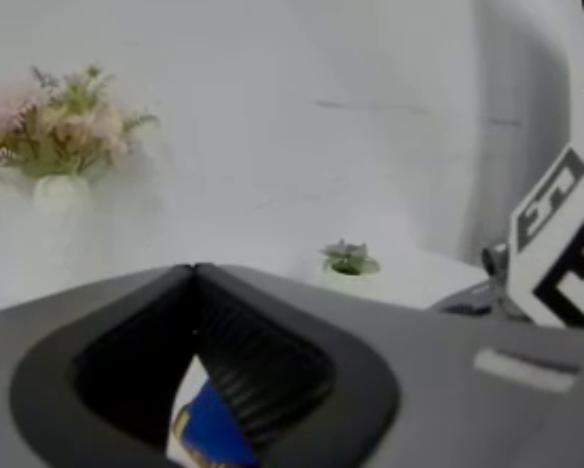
Estimate depth: pixel (81, 191). Measure in mm. 262
Pick the farther one: pixel (265, 49) or pixel (47, 140). pixel (265, 49)
Camera distance of pixel (415, 62)? Measure in mm. 647
What's the camera's distance to pixel (377, 22)? Measure in mm. 555
Of pixel (405, 41) and pixel (436, 136), is the latter farther from the camera? Write 1 for yes and 0 for no. 1
Estimate how far pixel (405, 41) lies from pixel (47, 140) in the physical scene. Measure in mm. 695
